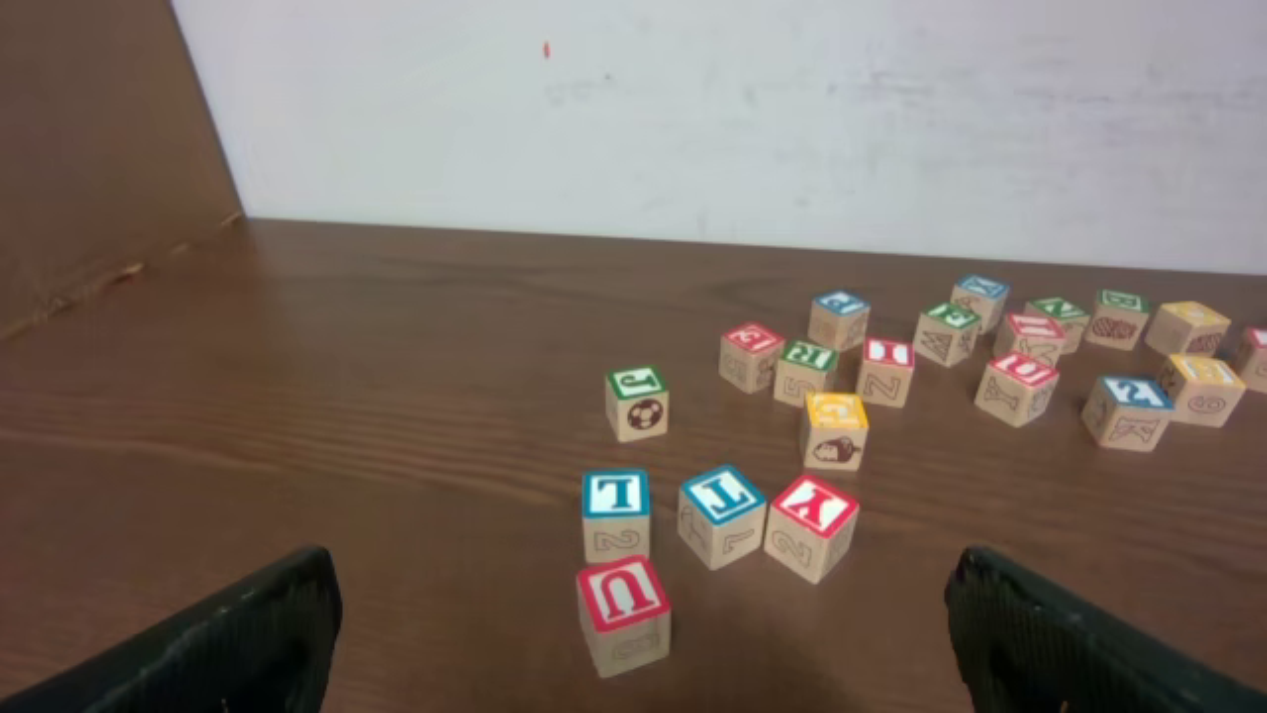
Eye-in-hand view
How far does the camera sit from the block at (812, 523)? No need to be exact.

It's roughly 0.28 m from the lens.

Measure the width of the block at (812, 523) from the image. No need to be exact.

The block at (812, 523): about 0.04 m.

